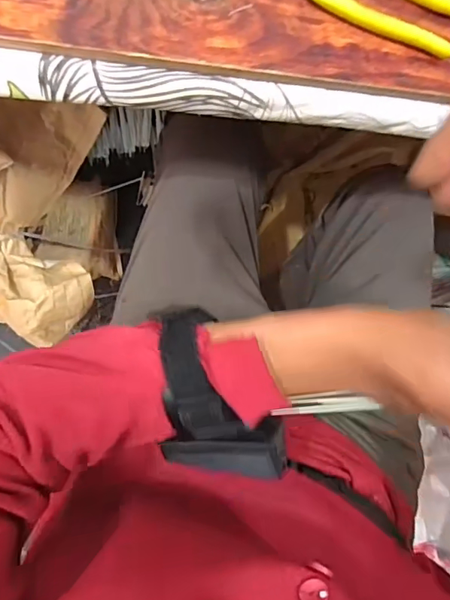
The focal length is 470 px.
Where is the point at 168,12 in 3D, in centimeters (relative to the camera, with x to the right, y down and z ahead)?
(-4.0, -20.3, 31.9)

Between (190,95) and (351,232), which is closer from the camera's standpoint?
(190,95)

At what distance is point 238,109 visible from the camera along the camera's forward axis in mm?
354

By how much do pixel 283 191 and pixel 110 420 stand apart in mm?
623

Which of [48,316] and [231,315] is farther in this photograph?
[48,316]

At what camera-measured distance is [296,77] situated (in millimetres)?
332

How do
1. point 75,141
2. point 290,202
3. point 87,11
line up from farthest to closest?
point 290,202, point 75,141, point 87,11

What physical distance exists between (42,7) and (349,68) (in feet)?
0.720

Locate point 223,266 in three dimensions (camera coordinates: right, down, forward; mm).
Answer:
(0, -38, 511)

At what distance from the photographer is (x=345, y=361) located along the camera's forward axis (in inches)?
8.70

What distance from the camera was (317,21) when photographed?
13.01 inches

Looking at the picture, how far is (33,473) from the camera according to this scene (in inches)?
9.00

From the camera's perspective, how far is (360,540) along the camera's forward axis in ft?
0.931

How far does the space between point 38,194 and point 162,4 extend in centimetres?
43.4

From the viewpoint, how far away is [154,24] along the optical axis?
0.319m

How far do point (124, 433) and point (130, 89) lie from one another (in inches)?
9.56

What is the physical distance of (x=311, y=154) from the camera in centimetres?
76.2

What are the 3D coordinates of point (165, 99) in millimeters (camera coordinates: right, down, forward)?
(-44, -151, 346)

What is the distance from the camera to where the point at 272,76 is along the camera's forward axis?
0.329 metres

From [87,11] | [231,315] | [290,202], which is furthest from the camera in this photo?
[290,202]

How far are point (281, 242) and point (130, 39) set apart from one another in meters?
0.525

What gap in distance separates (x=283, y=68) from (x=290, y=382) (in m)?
0.227

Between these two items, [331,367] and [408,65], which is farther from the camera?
[408,65]
